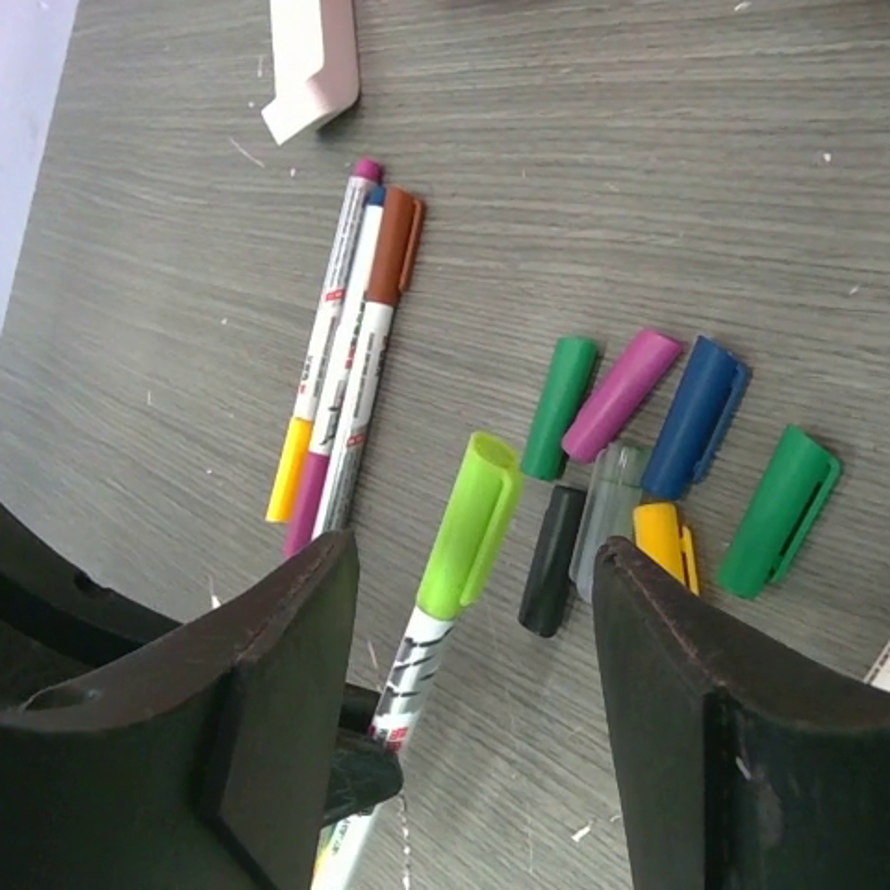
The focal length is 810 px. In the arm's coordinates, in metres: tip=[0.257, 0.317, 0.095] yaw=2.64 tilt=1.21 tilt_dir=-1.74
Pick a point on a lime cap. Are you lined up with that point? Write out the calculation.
Lime cap: at (466, 527)
Going straight down, the gripper lands at: (670, 573)
Gap right in the picture ≈ -0.012 m
Gap up in the picture ≈ 0.007 m
Picture right, in the arm's axes = (cos(yaw), sin(yaw)) = (cos(2.64), sin(2.64)) = (-0.877, 0.481)
Picture up, in the arm's axes = (-sin(yaw), cos(yaw)) = (-0.481, -0.877)
Move = gap right × picture right + gap up × picture up = -0.012 × (-0.877, 0.481) + 0.007 × (-0.481, -0.877) = (0.007, -0.012) m
Target = tip + move = (0.257, 0.317) + (0.007, -0.012) = (0.264, 0.305) m
Distance to move = √(0.007² + (-0.012)²) = 0.014 m
Lined up (within 0.02 m)? 0.014 < 0.02, so yes
